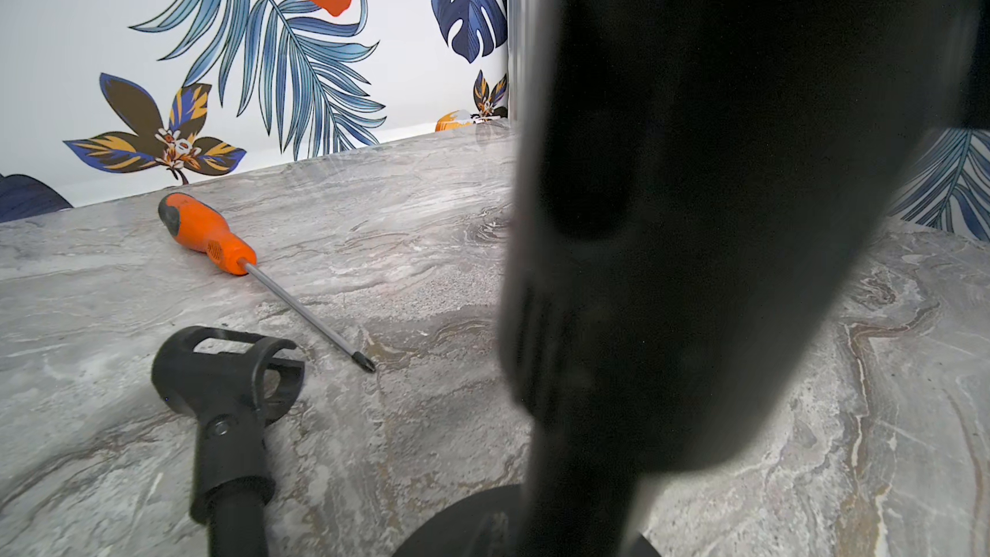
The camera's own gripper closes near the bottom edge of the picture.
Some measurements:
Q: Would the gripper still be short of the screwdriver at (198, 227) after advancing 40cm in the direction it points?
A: Nope.
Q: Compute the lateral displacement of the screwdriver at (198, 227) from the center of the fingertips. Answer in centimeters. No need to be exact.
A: left 25
